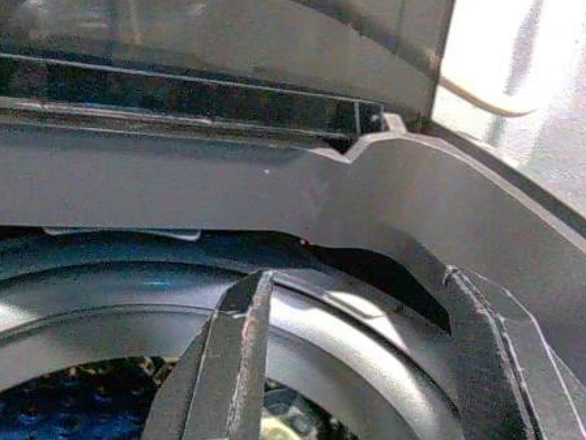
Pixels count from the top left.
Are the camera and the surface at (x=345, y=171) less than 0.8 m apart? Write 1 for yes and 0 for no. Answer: 1
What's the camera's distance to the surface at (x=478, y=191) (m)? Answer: Approx. 0.323 m.
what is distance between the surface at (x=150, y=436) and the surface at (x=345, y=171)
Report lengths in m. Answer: Approx. 0.316 m.
